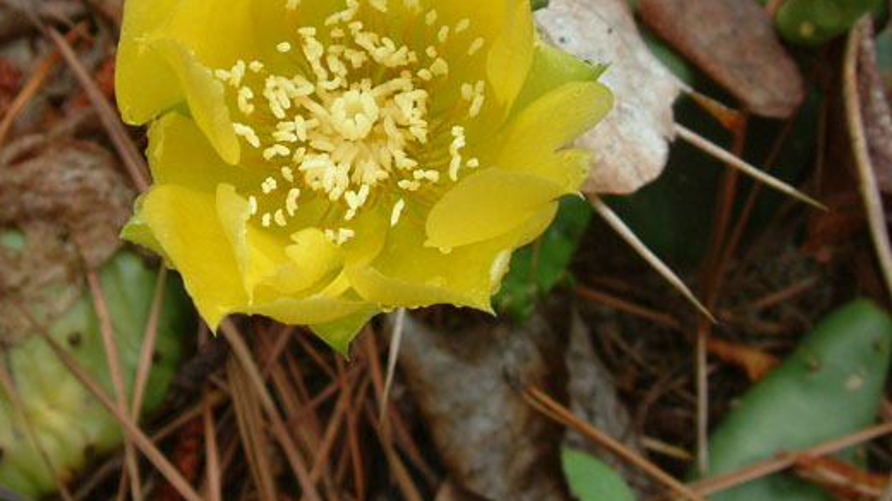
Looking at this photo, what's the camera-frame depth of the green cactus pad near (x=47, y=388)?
24.3 cm
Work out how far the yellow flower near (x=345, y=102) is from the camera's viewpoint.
22.0 cm
